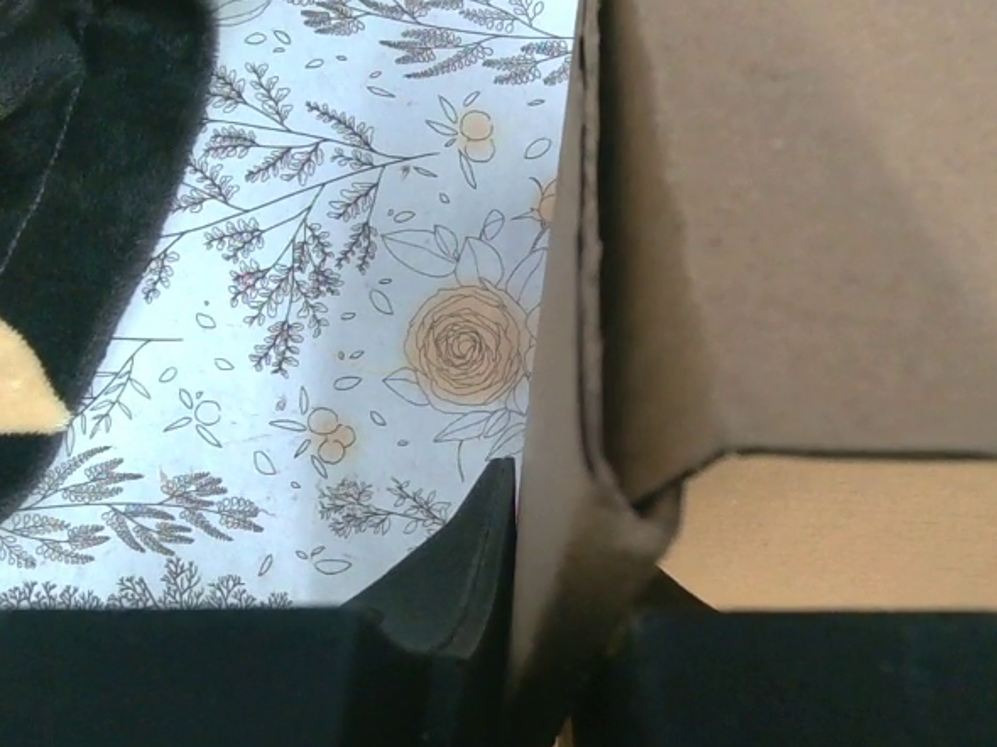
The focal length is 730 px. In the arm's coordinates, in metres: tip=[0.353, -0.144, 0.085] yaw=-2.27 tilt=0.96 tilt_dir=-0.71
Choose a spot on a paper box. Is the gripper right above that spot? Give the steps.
Paper box: pixel (898, 379)
Spot straight below the gripper: (534, 468)
Gap right in the picture ≈ 0.027 m
Gap up in the picture ≈ 0.011 m
Picture right, in the arm's axes = (cos(yaw), sin(yaw)) = (cos(-2.27), sin(-2.27)) = (-0.644, -0.765)
Picture up, in the arm's axes = (-sin(yaw), cos(yaw)) = (0.765, -0.644)
Move = gap right × picture right + gap up × picture up = 0.027 × (-0.644, -0.765) + 0.011 × (0.765, -0.644) = (-0.009, -0.028) m
New position = tip + move = (0.353, -0.144) + (-0.009, -0.028) = (0.344, -0.172) m
Length of the move = √((-0.009)² + (-0.028)²) = 0.029 m
Lined up (within 0.02 m)? 0.029 ≥ 0.02, so no
